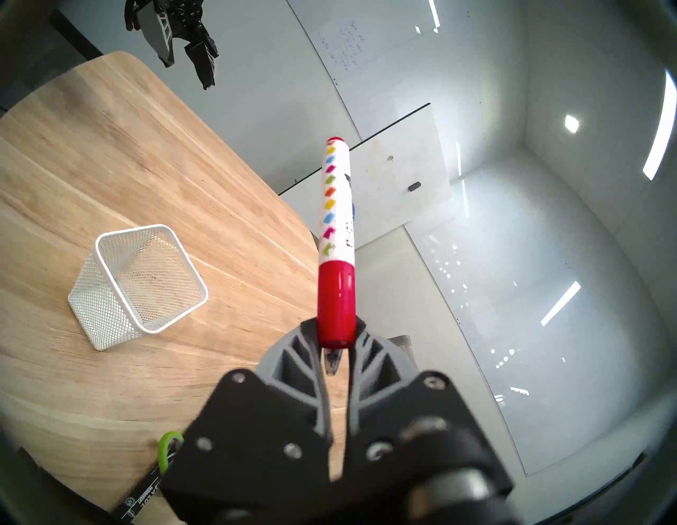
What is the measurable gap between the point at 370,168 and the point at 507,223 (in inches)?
60.76

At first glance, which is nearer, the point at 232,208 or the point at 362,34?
the point at 232,208

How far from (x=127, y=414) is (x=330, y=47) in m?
2.197

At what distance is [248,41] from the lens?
1.493 metres

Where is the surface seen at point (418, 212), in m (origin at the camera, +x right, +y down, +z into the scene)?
(0.935, -0.493, 2.879)

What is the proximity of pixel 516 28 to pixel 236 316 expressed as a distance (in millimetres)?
2985

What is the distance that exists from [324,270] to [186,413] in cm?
31.3

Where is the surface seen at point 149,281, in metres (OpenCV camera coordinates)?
(-0.254, 0.035, 0.325)

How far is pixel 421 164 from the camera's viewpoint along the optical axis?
7.747ft

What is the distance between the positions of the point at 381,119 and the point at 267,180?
1168 millimetres

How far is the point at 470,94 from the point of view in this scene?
2.171 metres

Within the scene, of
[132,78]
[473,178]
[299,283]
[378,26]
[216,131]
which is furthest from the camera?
[473,178]

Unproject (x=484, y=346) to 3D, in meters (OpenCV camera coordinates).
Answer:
(1.298, 0.789, 2.106)

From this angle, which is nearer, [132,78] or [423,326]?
[132,78]

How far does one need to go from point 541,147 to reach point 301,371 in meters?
3.579

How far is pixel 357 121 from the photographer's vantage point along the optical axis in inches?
85.21

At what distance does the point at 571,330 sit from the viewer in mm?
1823

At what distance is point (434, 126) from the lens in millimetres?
2072

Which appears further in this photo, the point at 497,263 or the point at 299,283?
the point at 497,263

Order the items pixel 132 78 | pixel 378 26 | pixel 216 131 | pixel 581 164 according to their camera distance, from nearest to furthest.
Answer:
pixel 132 78
pixel 378 26
pixel 216 131
pixel 581 164

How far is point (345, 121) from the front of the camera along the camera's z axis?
2.137m

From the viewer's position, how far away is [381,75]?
1900 millimetres

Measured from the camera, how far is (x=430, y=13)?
156.5 centimetres
